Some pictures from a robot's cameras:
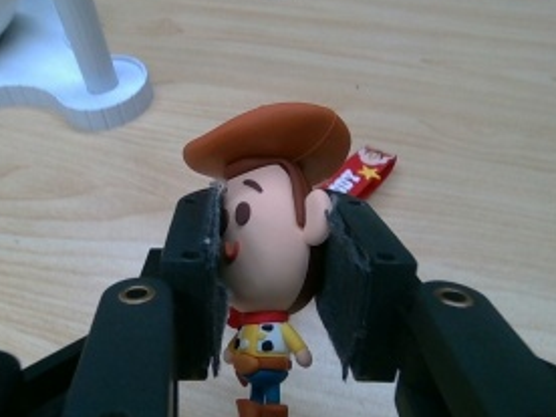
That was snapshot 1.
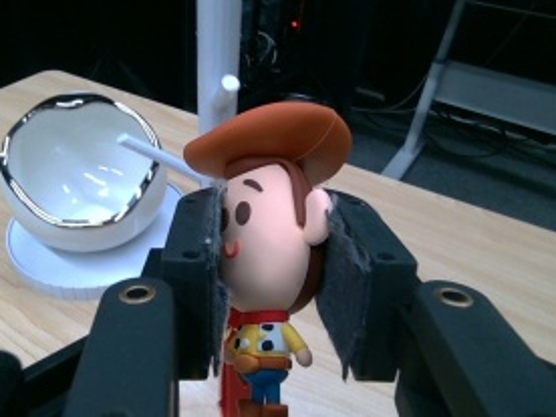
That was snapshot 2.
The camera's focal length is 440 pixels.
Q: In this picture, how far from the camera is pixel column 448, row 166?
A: 1.757 m
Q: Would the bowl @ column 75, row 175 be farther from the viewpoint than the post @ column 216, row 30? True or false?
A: true
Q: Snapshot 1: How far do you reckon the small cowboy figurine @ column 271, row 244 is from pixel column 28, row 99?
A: 0.253 m
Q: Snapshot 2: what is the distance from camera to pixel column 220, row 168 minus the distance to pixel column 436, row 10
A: -1.712 m
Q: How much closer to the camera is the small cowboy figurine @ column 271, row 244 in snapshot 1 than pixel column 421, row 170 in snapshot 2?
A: 1.624 m
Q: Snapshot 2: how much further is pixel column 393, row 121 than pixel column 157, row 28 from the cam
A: 0.394 m
